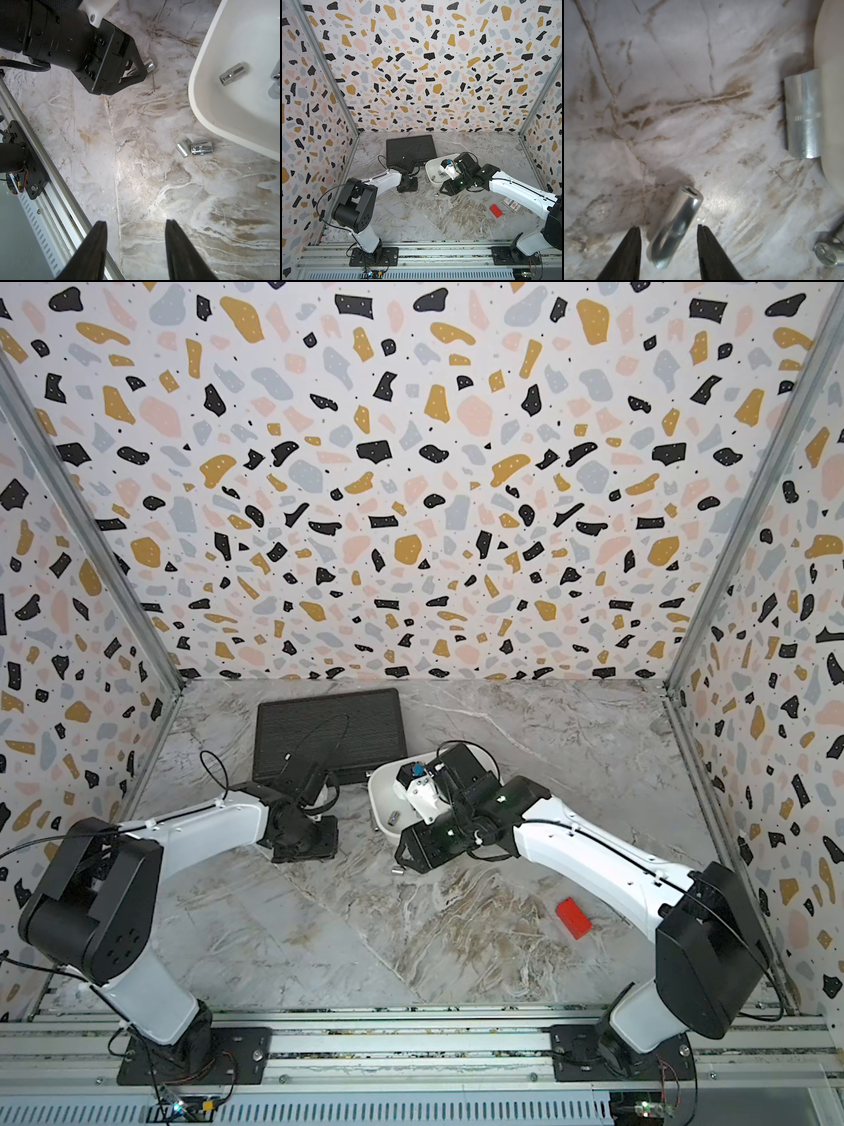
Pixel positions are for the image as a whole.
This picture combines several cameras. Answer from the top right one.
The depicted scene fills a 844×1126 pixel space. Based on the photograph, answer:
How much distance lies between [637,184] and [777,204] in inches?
4.06

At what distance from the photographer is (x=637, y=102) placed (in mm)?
84

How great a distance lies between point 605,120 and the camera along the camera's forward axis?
7.9 centimetres

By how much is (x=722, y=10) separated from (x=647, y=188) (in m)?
0.105

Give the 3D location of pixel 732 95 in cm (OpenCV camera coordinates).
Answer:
(1.6, -2.5, 10.3)

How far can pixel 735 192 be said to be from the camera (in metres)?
0.116

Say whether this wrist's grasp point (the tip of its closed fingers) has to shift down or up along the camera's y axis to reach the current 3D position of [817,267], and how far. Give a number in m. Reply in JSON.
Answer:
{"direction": "down", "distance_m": 0.050}

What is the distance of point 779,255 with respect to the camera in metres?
0.141

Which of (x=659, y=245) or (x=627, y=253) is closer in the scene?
(x=627, y=253)

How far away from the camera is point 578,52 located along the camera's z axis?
69mm

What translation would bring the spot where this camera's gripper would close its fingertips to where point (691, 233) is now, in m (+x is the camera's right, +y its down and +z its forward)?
(0.011, 0.009, 0.019)

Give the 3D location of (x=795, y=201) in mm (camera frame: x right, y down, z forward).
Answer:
(67, 44, 135)

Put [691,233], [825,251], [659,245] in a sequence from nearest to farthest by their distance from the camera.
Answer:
[659,245] < [691,233] < [825,251]

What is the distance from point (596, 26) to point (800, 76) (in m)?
0.112

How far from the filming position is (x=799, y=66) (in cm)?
11.4

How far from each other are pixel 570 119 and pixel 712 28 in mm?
91

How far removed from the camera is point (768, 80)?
0.357 feet

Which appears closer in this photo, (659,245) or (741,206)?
(659,245)

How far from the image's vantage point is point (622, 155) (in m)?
0.085

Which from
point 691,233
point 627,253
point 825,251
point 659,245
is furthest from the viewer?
point 825,251

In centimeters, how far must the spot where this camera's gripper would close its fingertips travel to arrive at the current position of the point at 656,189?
2.6

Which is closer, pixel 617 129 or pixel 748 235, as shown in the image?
pixel 617 129

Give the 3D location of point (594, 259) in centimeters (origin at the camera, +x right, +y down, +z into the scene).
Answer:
(-7.2, 7.5, 8.9)

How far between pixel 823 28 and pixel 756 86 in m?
0.040

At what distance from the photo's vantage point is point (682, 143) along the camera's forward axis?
0.317 ft

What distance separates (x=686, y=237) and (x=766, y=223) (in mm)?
62

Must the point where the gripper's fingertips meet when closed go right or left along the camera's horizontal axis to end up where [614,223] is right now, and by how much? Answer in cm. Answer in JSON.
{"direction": "left", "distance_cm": 3.7}
